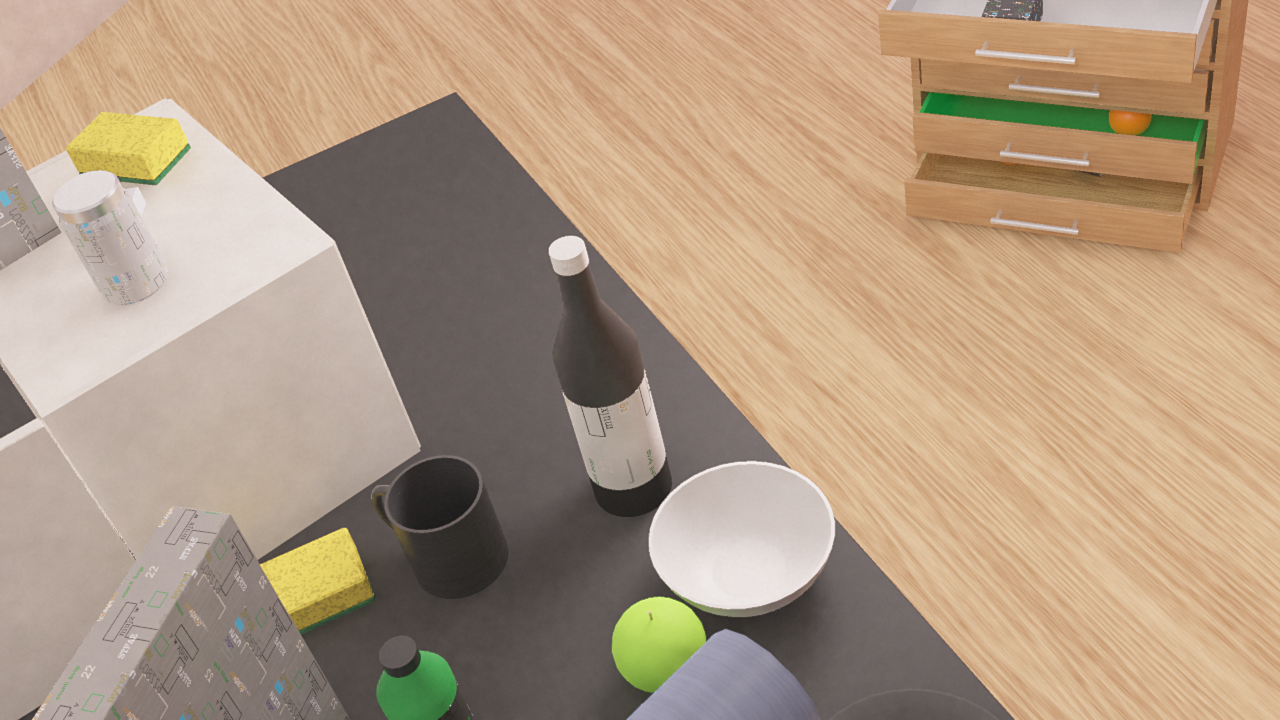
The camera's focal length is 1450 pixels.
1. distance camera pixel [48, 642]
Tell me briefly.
About 4.3 ft.
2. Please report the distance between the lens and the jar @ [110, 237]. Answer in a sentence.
That's 4.1 ft.
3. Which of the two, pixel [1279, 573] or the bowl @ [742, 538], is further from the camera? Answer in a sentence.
That would be pixel [1279, 573].
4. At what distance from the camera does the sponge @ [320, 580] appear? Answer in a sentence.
It's roughly 4.4 ft from the lens.
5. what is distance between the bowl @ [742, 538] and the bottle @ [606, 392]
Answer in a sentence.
It's about 0.6 ft.
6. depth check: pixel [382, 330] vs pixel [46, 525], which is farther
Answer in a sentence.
Pixel [382, 330] is the farther one.
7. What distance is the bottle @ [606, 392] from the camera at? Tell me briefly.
Approximately 4.1 ft.
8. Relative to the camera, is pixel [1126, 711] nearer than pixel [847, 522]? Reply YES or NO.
YES
